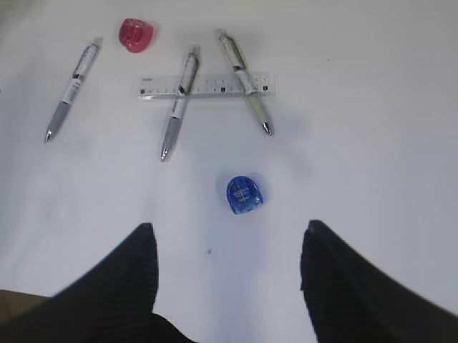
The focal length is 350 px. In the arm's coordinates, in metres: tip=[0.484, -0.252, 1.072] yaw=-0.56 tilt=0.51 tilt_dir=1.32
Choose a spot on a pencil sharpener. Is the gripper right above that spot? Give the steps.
Pencil sharpener: at (244, 194)
Going straight down, the gripper lands at: (263, 192)
Offset right in the image ~ -0.019 m
Offset up in the image ~ -0.001 m
Image right, in the arm's axes = (cos(yaw), sin(yaw)) = (cos(-0.56), sin(-0.56)) = (0.847, -0.531)
Image up, in the arm's axes = (-sin(yaw), cos(yaw)) = (0.531, 0.847)
Move = offset right * image right + offset up * image up = -0.019 * (0.847, -0.531) + (-0.001) * (0.531, 0.847) = (-0.017, 0.009) m
Target = tip + move = (0.484, -0.252) + (-0.017, 0.009) = (0.467, -0.243) m
Distance to move = sqrt((-0.017)**2 + 0.009**2) = 0.019 m
Lined up (within 0.02 m)? 0.019 < 0.02, so yes
